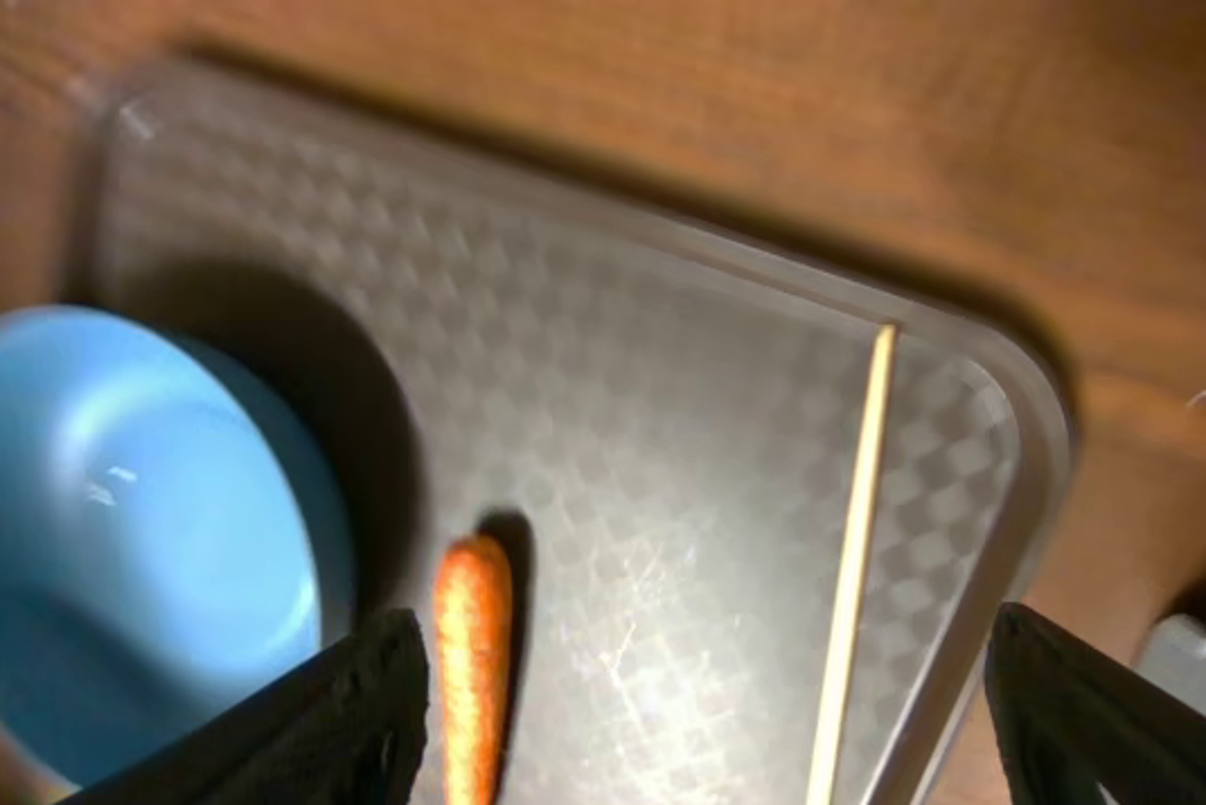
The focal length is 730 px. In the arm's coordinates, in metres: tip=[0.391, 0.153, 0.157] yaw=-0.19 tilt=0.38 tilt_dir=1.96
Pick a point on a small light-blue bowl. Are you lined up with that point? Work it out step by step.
Small light-blue bowl: pixel (167, 587)
Going straight down, the gripper lands at: (795, 451)
Offset right in the picture ≈ -0.285 m
Offset up in the picture ≈ -0.077 m
Picture right, in the arm's axes = (cos(yaw), sin(yaw)) = (cos(-0.19), sin(-0.19)) = (0.982, -0.189)
Picture up, in the arm's axes = (-sin(yaw), cos(yaw)) = (0.189, 0.982)
Move = offset right × picture right + offset up × picture up = -0.285 × (0.982, -0.189) + (-0.077) × (0.189, 0.982) = (-0.294, -0.022) m
Goal = tip + move = (0.391, 0.153) + (-0.294, -0.022) = (0.097, 0.131) m
Distance to move = √((-0.294)² + (-0.022)²) = 0.295 m
Lined up (within 0.02 m)? 0.295 ≥ 0.02, so no
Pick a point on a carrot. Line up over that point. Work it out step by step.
Carrot: pixel (474, 578)
Going straight down, the gripper lands at: (795, 451)
Offset right in the picture ≈ -0.115 m
Offset up in the picture ≈ -0.049 m
Picture right, in the arm's axes = (cos(yaw), sin(yaw)) = (cos(-0.19), sin(-0.19)) = (0.982, -0.189)
Picture up, in the arm's axes = (-sin(yaw), cos(yaw)) = (0.189, 0.982)
Move = offset right × picture right + offset up × picture up = -0.115 × (0.982, -0.189) + (-0.049) × (0.189, 0.982) = (-0.122, -0.026) m
Goal = tip + move = (0.391, 0.153) + (-0.122, -0.026) = (0.269, 0.127) m
Distance to move = √((-0.122)² + (-0.026)²) = 0.125 m
Lined up already (within 0.02 m)? 0.125 ≥ 0.02, so no
